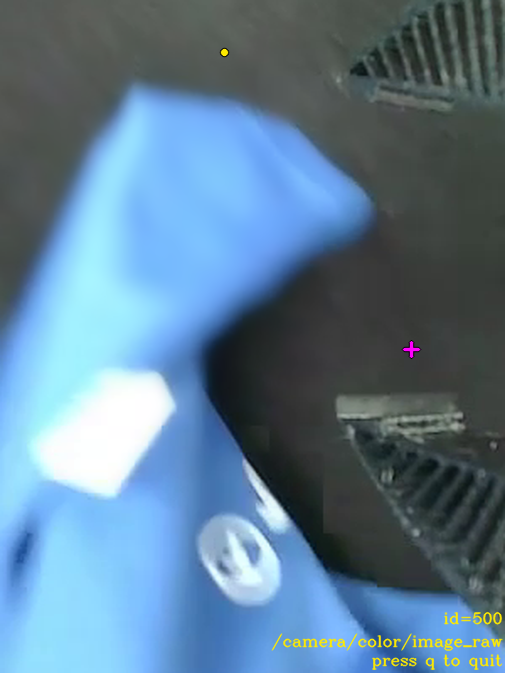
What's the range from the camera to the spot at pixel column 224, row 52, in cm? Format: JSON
{"estimate_cm": 16.2}

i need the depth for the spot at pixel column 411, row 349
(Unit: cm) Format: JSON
{"estimate_cm": 15.9}

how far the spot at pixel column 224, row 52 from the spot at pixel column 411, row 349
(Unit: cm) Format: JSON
{"estimate_cm": 7.4}

